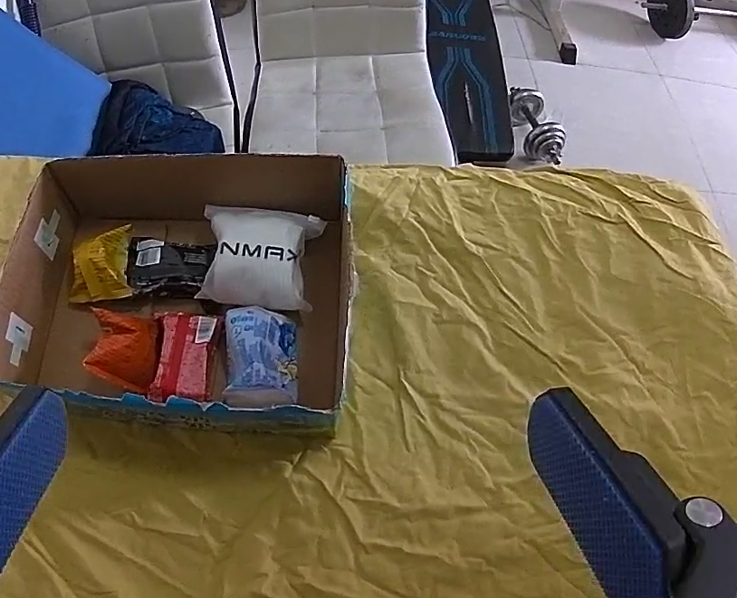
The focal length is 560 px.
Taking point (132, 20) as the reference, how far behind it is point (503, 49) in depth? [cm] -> Around 92.7 cm.
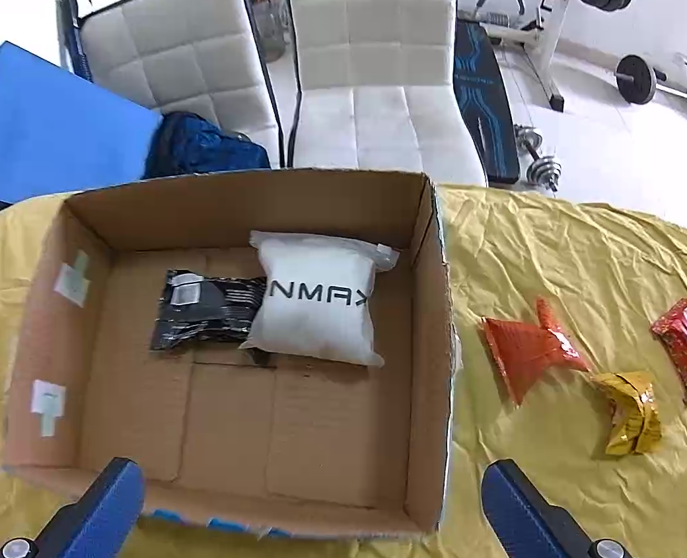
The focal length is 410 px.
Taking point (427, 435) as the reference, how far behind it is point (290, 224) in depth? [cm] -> Around 10.0 cm.
